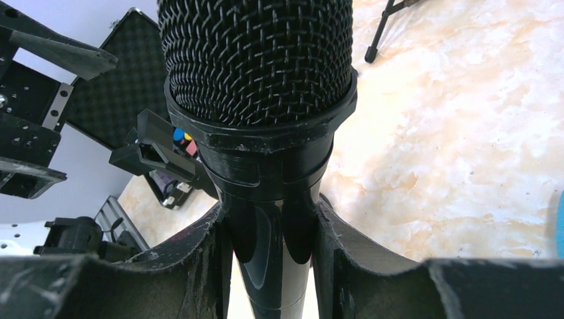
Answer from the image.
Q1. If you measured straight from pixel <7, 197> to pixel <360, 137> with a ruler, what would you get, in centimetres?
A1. 78.8

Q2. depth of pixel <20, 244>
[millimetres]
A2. 422

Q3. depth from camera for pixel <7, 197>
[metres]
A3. 0.650

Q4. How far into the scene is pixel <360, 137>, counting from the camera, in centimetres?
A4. 37.6

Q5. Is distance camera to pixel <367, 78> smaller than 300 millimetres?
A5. nope

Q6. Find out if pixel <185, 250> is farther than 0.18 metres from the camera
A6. nope

